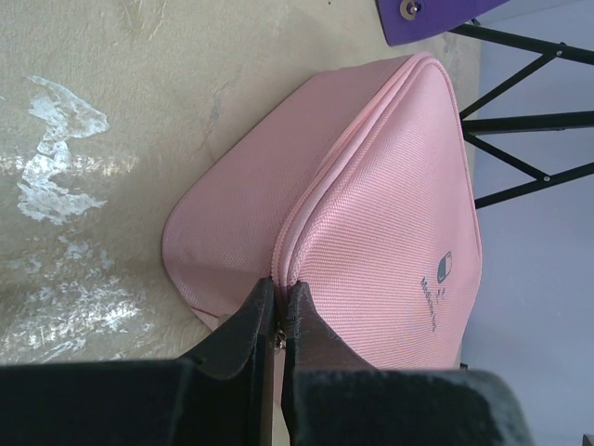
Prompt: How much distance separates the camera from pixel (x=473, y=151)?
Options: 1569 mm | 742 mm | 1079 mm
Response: 742 mm

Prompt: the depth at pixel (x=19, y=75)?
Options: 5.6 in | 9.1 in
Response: 5.6 in

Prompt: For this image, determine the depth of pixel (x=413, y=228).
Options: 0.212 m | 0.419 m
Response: 0.212 m

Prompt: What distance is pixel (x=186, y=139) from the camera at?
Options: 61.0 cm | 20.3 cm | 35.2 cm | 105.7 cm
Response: 20.3 cm

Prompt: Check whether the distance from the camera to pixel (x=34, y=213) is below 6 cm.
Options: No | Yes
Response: No

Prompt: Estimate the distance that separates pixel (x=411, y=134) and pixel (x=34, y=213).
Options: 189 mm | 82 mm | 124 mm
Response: 189 mm

